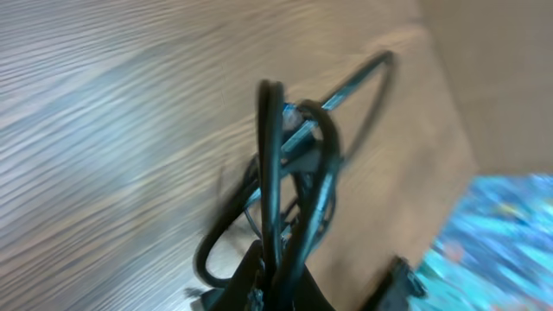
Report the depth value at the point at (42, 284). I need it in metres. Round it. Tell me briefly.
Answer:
The distance from the camera to the point at (42, 284) is 0.25 metres.
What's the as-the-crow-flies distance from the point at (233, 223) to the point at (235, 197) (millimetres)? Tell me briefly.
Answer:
Going straight from the point at (233, 223) to the point at (235, 197) covers 33 millimetres.
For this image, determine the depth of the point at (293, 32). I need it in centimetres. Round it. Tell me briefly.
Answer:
Along the camera's viewing axis, the point at (293, 32) is 44 centimetres out.
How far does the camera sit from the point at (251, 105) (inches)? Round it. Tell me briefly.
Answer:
The point at (251, 105) sits 15 inches from the camera.
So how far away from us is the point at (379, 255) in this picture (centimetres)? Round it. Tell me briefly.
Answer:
The distance between the lens and the point at (379, 255) is 50 centimetres.
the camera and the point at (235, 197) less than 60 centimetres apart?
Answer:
Yes
